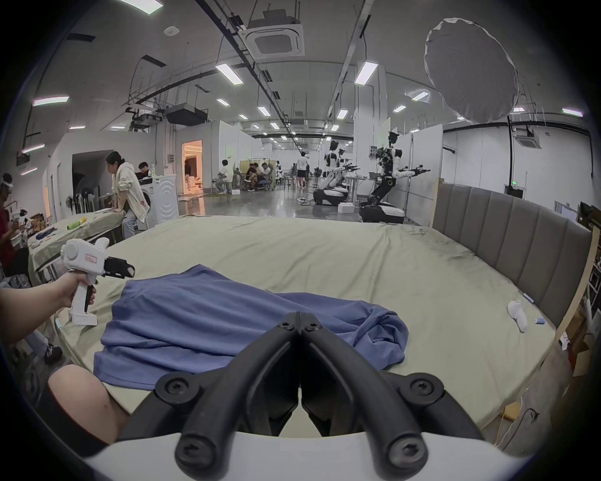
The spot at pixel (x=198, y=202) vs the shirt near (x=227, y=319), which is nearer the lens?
the shirt near (x=227, y=319)
